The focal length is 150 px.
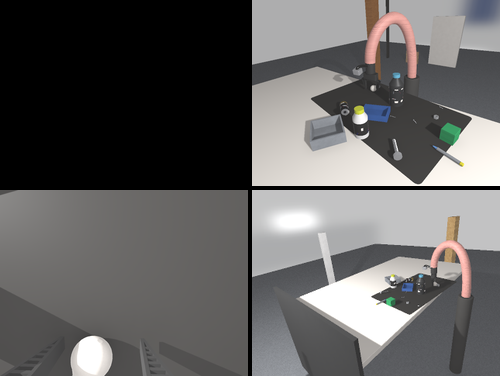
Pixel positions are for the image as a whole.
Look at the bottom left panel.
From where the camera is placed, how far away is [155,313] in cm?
12.9

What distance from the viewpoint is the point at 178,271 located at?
0.397 feet

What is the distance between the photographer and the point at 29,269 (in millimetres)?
119

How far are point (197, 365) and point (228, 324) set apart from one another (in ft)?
0.159

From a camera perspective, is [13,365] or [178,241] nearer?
[178,241]

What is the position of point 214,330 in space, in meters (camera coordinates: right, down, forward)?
(0.082, 0.044, 0.133)

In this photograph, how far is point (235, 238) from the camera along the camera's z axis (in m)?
0.116

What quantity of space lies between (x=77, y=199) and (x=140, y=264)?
0.067m

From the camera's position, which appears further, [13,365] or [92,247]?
[13,365]

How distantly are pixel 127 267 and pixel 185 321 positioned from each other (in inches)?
2.76

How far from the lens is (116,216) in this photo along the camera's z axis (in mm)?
111

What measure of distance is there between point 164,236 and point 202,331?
0.298ft

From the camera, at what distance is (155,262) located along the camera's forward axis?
119 millimetres

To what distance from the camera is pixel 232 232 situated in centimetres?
11.5

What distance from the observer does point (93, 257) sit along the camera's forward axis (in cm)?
11.7

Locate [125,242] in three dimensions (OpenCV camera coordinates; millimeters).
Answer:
(1, -32, 116)
